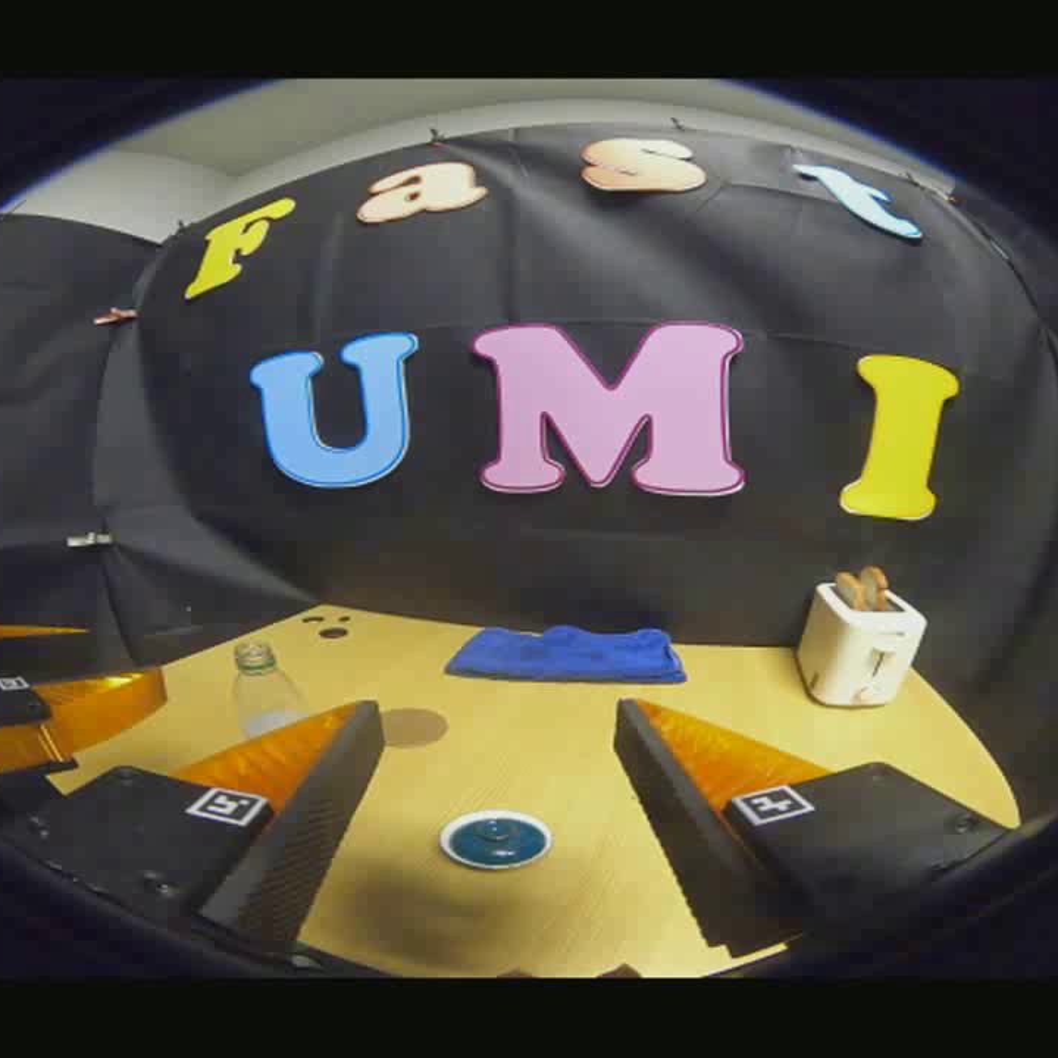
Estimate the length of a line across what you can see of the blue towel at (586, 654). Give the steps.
Real size: about 33.3 cm
Opposite edges: (459, 652), (676, 656)
Size in pixels = sqrt((676 - 459)^2 + (656 - 652)^2) = 217 px
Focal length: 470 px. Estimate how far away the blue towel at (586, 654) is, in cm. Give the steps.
Depth = focal length * real size / size in pixels = 470 * 33.3 / 217 = 72.1 cm
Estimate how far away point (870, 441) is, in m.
0.507
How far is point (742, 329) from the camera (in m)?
0.535
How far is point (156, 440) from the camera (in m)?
0.824
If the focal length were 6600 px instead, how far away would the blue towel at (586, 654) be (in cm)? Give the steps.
Depth = focal length * real size / size in pixels = 6600 * 33.3 / 217 = 1012.8 cm
